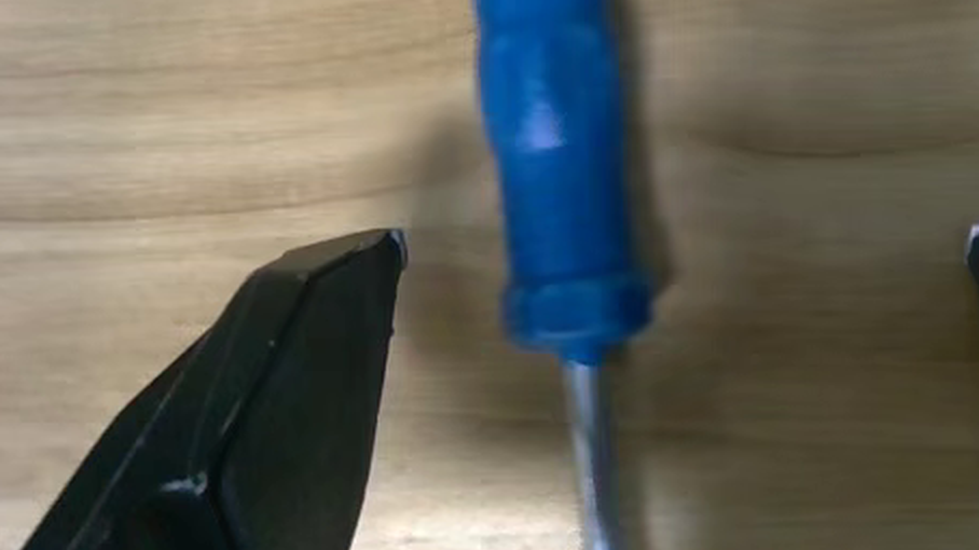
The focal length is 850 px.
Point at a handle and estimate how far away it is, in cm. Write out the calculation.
Position in the image: (544, 76)
Opposite edges: (478, 19), (613, 6)
Apparent size = √((613 − 478)² + (19 − 6)²) = 136 px
Actual size ≈ 1.7 cm
Distance from the camera = focal length × actual size ÷ apparent size = 850 × 1.7 ÷ 136 = 10.6 cm
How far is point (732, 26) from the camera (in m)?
0.117
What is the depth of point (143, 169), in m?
0.124
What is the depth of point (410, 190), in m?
0.119
